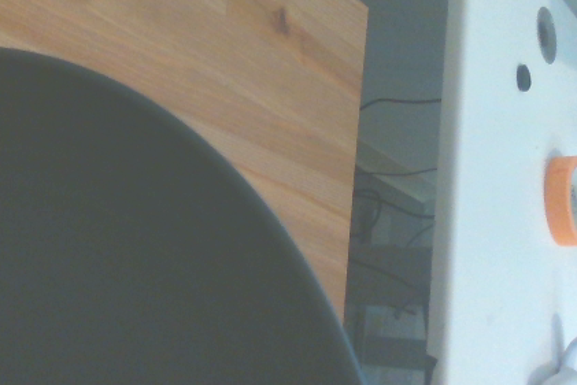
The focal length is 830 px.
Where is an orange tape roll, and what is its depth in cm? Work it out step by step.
Pixel: (568, 177)
Edges: (570, 156), (570, 245)
Size in pixels = 245 − 156 = 89 px
True size ≈ 10.0 cm
Depth = focal length × true size / size in pixels = 830 × 10.0 / 89 = 93.3 cm
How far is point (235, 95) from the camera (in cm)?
55.3
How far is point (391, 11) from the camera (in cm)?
129.2
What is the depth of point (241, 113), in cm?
55.7
